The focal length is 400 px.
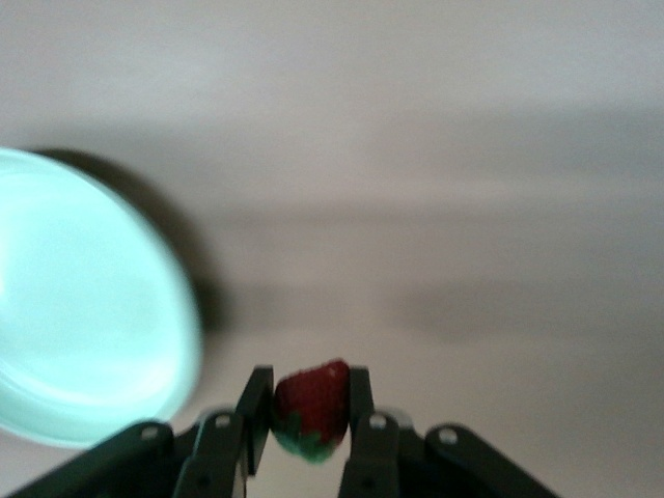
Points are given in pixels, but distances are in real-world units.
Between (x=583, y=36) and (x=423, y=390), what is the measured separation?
8.32 inches

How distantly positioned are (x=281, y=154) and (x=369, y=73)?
6.1 centimetres

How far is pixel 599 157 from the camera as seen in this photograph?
0.663 ft

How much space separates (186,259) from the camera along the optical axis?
9.60 inches

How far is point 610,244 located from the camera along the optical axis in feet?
0.71

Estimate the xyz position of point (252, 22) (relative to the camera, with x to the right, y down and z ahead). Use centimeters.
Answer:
(-4.1, -11.5, 19.8)

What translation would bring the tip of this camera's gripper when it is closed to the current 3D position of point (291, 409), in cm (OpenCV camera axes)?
(-0.5, -0.9, -2.6)

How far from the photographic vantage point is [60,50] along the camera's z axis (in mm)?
212

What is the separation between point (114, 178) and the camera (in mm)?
231

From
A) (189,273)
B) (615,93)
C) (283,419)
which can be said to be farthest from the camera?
(189,273)

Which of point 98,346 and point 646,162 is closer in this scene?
point 646,162

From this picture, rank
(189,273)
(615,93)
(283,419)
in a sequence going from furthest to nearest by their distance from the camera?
(189,273)
(615,93)
(283,419)

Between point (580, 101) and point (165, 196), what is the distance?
225 millimetres

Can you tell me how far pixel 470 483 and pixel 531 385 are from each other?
0.598 feet

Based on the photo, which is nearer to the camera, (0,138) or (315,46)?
(315,46)

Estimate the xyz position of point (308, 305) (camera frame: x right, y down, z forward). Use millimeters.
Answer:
(-16, 32, 246)

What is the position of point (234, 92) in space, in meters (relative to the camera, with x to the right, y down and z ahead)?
(-0.053, -0.084, 0.210)

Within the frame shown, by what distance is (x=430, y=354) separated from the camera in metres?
0.25

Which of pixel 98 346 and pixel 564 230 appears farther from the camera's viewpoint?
pixel 98 346

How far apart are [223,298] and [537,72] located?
0.21m

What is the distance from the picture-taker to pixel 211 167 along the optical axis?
8.82 inches

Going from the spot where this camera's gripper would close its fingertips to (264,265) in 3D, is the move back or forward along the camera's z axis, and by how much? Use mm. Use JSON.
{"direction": "forward", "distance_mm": 76}

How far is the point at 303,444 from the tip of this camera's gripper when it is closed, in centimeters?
2.9

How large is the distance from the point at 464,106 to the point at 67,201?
0.23m

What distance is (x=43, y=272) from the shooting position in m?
0.25

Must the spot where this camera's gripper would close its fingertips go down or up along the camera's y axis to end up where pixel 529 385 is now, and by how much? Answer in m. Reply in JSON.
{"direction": "down", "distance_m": 0.020}

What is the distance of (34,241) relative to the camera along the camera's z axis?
0.806 ft
